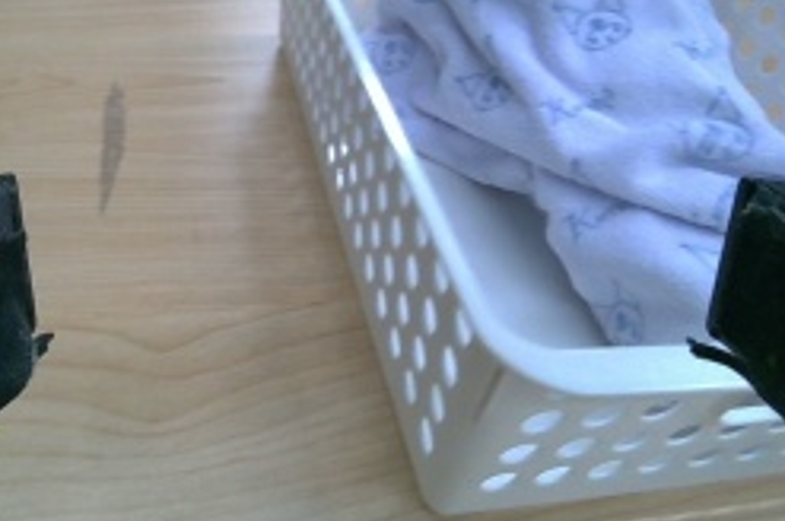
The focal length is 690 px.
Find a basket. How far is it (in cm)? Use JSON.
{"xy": [548, 417], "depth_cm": 15.0}
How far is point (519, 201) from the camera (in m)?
0.286
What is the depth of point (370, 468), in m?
0.195
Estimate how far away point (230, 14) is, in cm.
39.2
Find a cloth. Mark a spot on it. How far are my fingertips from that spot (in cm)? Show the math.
Where the fingertips would meet: at (360, 200), depth ≈ 11.2 cm
Cloth: at (548, 42), depth ≈ 24.2 cm
Ahead = object depth − fingertip depth = 24.2 − 11.2 = 13.0 cm
Right of the fingertips ≈ 7.8 cm
Down from the fingertips ≈ -5.3 cm
Straight-line distance = √(ahead² + right² + down²) = √(13.0² + 7.8² + (-5.3)²) = 16.1 cm
